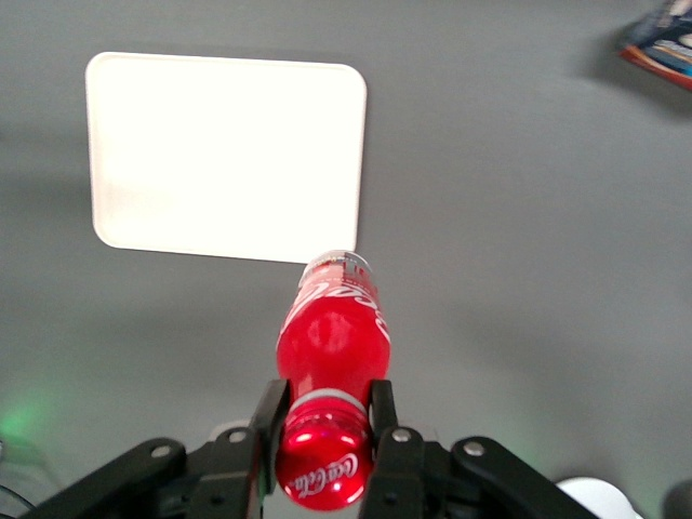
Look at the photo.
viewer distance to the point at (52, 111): 23 inches
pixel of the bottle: (333, 330)
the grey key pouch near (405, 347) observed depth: no grey key pouch in this image
